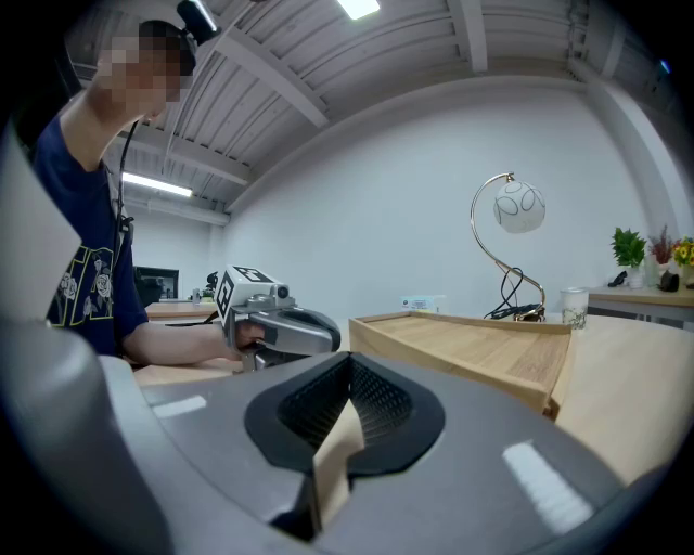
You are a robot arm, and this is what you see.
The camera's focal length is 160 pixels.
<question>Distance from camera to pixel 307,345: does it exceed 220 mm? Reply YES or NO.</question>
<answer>NO.</answer>
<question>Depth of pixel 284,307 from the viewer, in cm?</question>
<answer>Around 22.7 cm.</answer>
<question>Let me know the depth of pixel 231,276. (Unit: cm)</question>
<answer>Around 20.0 cm.</answer>
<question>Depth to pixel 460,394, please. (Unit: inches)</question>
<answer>Around 2.1 in.</answer>
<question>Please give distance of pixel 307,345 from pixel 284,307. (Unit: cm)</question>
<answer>Around 9.1 cm.</answer>
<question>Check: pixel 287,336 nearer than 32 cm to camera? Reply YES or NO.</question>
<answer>YES.</answer>
